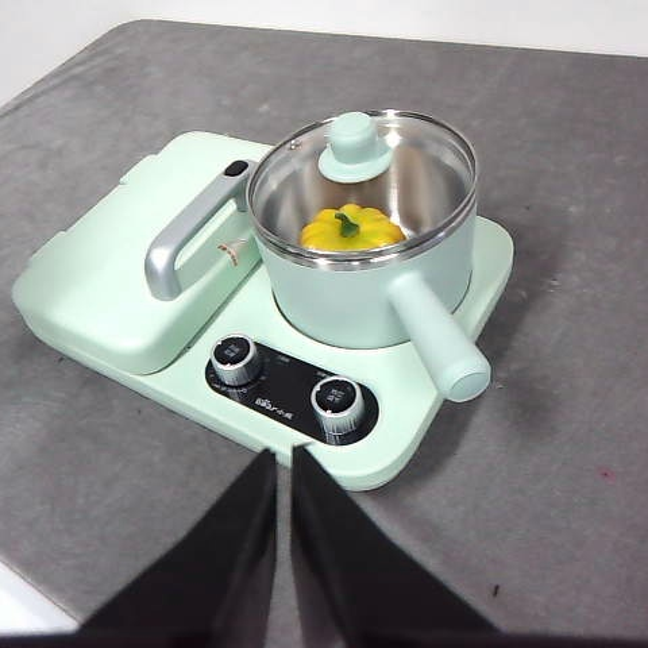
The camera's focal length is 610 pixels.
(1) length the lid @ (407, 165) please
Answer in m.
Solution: 0.150m
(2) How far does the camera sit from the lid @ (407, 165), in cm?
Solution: 42.9cm
